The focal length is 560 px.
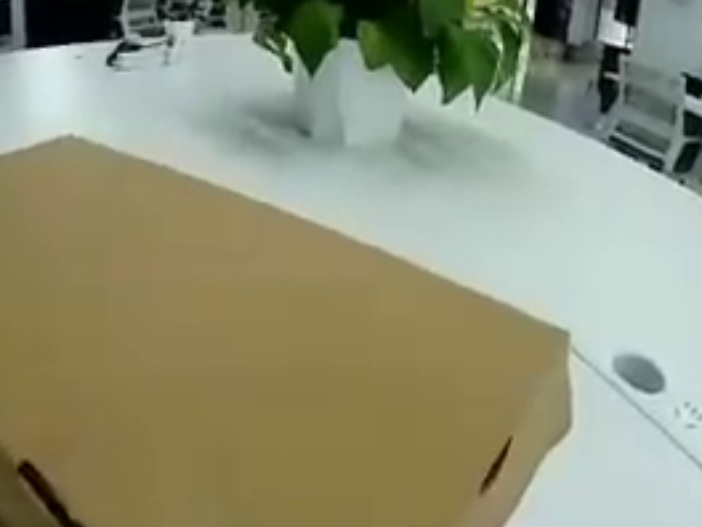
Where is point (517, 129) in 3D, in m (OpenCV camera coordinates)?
(0.283, -0.226, 0.898)

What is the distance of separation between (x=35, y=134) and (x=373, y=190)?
0.429 meters

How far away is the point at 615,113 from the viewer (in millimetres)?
3012

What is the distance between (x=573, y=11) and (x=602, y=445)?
20.666 feet

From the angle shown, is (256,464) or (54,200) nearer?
(256,464)

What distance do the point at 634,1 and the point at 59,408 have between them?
20.040 ft

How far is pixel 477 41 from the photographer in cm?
55.0

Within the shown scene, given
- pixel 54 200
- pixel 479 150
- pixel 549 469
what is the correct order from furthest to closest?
pixel 479 150 > pixel 549 469 > pixel 54 200

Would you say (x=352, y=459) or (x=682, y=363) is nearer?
(x=352, y=459)

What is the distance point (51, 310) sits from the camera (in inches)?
5.90

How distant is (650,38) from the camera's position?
14.994ft

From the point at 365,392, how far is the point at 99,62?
1.223 metres

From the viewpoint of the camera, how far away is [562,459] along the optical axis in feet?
0.836

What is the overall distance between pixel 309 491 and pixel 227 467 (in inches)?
0.72

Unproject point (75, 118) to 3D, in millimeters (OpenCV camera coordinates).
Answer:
(-365, -207, 681)

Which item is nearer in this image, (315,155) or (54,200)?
(54,200)

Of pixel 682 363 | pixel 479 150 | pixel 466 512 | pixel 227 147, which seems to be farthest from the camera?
pixel 479 150

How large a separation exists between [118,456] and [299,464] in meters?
0.040

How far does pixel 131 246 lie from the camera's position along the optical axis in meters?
0.187

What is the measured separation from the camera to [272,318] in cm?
15.9

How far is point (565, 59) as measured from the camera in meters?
5.303

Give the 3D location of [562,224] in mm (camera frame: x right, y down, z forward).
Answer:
(213, -42, 536)

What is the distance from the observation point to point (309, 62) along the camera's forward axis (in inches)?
20.28
